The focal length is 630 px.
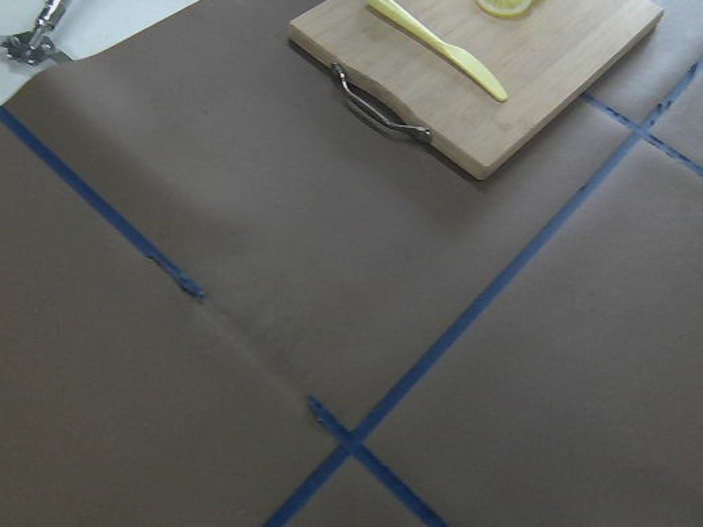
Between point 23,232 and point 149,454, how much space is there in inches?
7.67

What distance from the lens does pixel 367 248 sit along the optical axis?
0.492m

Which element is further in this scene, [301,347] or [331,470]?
[301,347]

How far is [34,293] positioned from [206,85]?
23.4 centimetres

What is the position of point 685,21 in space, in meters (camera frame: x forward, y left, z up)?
(0.690, -0.370, 0.268)

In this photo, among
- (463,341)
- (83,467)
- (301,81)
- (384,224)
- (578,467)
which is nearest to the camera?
(83,467)

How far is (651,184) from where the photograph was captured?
559 mm

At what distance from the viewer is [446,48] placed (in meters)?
0.592

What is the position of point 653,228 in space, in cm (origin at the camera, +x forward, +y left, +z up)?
(53.3, -25.7, 3.0)

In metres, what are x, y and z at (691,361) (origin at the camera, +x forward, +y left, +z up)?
(0.470, -0.257, -0.074)

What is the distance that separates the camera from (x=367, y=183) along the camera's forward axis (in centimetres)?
52.6

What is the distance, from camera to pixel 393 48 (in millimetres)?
592

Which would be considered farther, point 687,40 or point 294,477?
point 687,40

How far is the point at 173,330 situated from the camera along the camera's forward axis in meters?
0.440

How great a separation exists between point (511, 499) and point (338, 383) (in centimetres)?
13.5

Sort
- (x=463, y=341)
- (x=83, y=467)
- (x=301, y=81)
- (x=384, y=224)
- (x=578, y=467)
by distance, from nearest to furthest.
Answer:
(x=83, y=467), (x=578, y=467), (x=463, y=341), (x=384, y=224), (x=301, y=81)

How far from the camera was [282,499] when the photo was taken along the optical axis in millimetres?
389

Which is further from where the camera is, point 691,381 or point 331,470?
point 691,381

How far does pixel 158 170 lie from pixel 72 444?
8.66 inches

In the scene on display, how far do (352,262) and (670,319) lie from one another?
0.253m

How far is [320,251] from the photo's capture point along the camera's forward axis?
48.6 centimetres

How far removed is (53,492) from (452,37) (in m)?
0.503

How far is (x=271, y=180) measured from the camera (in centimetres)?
51.7
